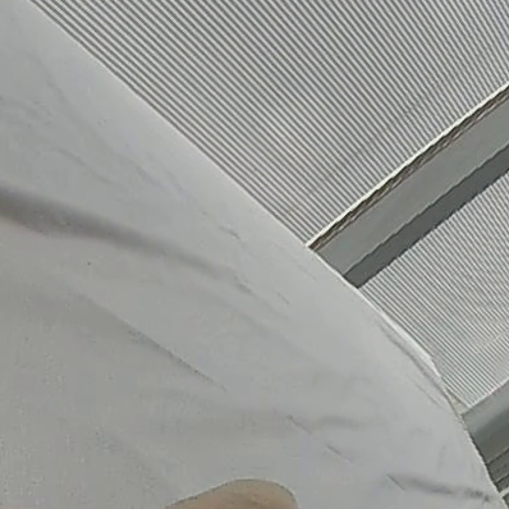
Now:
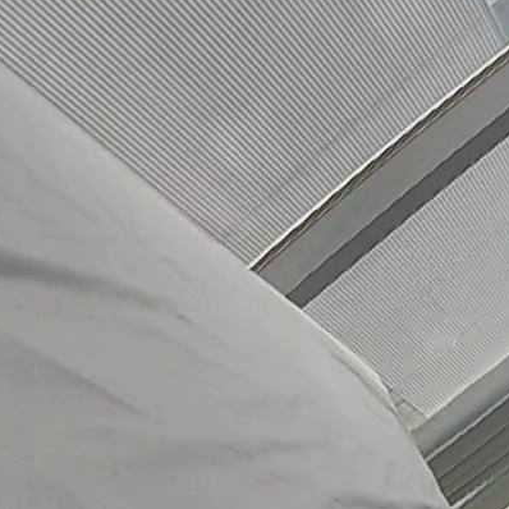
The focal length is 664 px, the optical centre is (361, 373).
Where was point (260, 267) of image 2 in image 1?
[316, 247]
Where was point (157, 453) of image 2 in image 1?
[220, 418]
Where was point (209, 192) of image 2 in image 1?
[269, 168]
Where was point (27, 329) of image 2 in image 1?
[94, 287]
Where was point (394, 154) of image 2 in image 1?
[457, 136]
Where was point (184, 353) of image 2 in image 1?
[246, 323]
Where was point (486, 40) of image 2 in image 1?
out of view
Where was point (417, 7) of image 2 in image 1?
out of view
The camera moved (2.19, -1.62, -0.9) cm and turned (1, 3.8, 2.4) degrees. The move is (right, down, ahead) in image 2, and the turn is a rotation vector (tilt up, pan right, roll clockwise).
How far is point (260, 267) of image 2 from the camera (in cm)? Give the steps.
In image 1: (316, 247)
Lens distortion: small
Without the rotation = (316, 247) rotated by (-1, -3.8, -2.4) degrees = (267, 261)
Disparity in x = 267 - 260 = 7 px, too small to triangulate
Estimated depth ~ 160.9 cm
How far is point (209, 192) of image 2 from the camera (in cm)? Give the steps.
In image 1: (269, 168)
Lens distortion: too large to triangulate
Estimated depth ~ 142.2 cm
